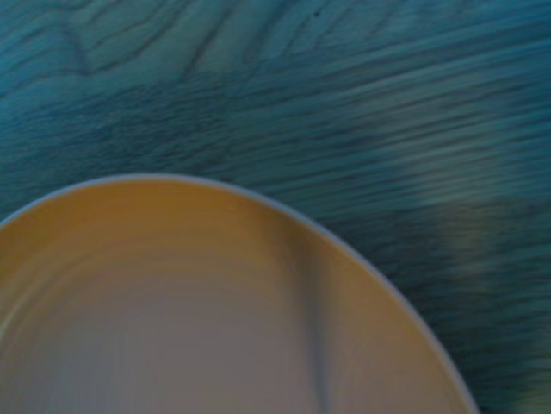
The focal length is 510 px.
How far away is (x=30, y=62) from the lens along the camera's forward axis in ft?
0.638

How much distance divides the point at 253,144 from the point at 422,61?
57 mm

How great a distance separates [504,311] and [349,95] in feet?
0.251

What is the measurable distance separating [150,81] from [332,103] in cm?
6.5

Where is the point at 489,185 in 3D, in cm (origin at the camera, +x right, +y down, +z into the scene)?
(5.8, -0.7, 14.7)

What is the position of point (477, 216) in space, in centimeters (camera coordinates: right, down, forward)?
(5.5, 0.2, 14.7)

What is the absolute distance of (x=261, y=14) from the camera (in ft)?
0.550

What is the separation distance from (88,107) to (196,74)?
44mm

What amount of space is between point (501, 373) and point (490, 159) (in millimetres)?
59

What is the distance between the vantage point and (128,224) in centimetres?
17.2

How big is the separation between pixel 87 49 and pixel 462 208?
0.140m

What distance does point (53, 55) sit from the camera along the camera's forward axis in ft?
0.629

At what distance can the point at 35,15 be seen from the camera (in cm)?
19.4

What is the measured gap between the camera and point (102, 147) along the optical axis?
0.604 ft

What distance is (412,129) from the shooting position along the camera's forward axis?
15.3cm

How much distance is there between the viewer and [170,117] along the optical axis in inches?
6.97

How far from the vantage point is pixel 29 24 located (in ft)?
0.640

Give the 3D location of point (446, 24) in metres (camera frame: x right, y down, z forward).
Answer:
(0.047, -0.054, 0.151)
